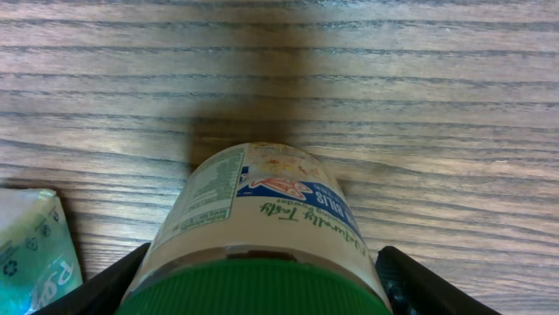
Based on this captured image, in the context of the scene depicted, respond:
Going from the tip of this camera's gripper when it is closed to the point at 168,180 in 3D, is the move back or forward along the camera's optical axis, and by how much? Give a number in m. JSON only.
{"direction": "forward", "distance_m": 0.020}

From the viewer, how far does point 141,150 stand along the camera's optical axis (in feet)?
0.359

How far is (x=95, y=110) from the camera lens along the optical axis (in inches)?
4.04

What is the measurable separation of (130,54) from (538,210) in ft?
0.585

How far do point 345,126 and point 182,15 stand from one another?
0.068 metres

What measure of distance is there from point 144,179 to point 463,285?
0.532 ft

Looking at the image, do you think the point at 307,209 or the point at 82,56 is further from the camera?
the point at 82,56

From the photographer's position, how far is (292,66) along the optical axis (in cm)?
9.8

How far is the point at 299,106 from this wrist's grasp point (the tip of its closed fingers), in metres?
0.054

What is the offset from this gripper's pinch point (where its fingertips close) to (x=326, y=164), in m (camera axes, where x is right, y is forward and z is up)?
(0.020, 0.018, 0.031)

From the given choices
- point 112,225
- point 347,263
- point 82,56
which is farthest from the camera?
point 112,225

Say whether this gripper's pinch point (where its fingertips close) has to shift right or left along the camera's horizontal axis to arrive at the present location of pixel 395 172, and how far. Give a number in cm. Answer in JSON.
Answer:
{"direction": "right", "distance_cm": 4.9}

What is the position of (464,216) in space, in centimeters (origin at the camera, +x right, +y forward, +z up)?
(8.4, 12.5, -2.7)

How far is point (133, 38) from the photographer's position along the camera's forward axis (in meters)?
0.093

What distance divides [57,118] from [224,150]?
2.47 inches

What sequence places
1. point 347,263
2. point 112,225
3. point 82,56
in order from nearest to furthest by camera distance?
1. point 347,263
2. point 82,56
3. point 112,225

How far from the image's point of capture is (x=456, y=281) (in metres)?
0.142

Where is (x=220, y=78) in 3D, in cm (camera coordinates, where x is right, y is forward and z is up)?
(-2.0, 9.9, 2.7)

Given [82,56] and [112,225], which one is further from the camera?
[112,225]

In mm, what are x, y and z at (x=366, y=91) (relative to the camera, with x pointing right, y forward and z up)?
(32, 102, 23)

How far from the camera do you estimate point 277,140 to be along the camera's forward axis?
0.108 meters

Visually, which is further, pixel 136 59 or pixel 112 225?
pixel 112 225

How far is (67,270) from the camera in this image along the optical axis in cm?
11.8

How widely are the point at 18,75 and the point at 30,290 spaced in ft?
0.240

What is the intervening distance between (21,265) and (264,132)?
0.302 ft

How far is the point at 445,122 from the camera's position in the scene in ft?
0.352

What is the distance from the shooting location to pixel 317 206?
7.6cm
